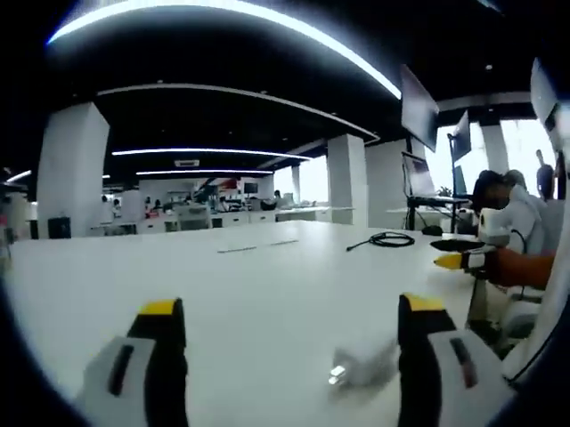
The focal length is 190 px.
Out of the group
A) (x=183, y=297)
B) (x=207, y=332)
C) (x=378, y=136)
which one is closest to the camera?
(x=207, y=332)

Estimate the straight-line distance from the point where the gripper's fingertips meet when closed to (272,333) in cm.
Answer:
10.4

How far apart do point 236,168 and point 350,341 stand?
6.572 meters

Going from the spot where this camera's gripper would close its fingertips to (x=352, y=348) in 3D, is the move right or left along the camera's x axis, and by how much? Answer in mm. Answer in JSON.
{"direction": "right", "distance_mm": 66}

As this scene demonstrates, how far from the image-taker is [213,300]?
9.92 inches

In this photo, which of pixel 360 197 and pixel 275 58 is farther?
pixel 360 197

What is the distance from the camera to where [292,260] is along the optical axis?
45.8 cm

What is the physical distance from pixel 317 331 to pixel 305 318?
0.029m

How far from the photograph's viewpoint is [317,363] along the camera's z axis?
0.129 m

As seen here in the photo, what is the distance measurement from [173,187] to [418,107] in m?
6.639

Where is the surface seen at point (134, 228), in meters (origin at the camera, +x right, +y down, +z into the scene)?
(-2.020, 0.208, 1.839)

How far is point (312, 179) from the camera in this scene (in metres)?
6.046

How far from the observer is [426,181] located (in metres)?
0.852

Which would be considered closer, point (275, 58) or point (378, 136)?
point (275, 58)

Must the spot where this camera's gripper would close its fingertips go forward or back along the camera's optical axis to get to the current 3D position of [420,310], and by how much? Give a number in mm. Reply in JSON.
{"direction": "back", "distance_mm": 55}

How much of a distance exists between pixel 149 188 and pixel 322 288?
6.837 m

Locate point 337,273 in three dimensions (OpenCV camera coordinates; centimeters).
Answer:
(9.8, 12.2, 35.3)

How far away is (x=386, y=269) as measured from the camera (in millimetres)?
339

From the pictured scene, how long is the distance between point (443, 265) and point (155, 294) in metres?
0.476

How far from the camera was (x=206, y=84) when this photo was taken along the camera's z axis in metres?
2.112

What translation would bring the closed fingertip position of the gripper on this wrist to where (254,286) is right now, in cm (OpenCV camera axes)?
(-5.9, 8.1, 18.6)

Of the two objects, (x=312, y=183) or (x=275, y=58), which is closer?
(x=275, y=58)

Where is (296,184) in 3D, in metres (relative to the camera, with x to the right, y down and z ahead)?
(0.233, -0.927, 6.235)

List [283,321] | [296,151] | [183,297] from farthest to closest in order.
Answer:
[296,151] > [183,297] > [283,321]

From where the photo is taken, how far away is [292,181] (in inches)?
245.48

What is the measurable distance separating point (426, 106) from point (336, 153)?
411.5cm

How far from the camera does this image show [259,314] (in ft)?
0.723
